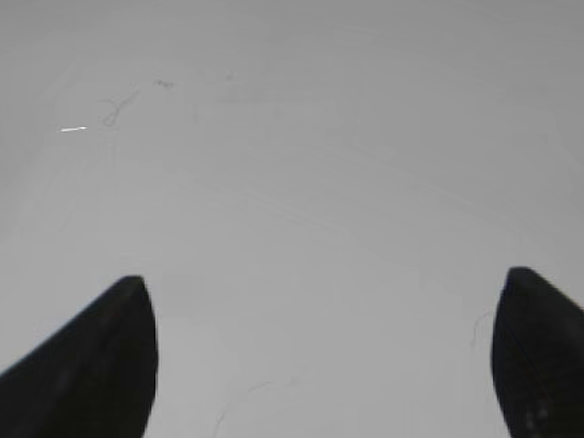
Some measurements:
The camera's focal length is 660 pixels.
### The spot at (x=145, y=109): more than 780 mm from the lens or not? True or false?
false

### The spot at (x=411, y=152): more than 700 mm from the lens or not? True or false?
false

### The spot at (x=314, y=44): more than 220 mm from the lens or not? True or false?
true

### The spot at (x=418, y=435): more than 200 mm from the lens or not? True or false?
true

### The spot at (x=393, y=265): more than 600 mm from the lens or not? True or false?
false

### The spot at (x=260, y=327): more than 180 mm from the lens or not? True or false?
true

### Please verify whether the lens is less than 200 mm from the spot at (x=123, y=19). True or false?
false

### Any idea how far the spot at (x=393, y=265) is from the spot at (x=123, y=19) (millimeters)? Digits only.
275

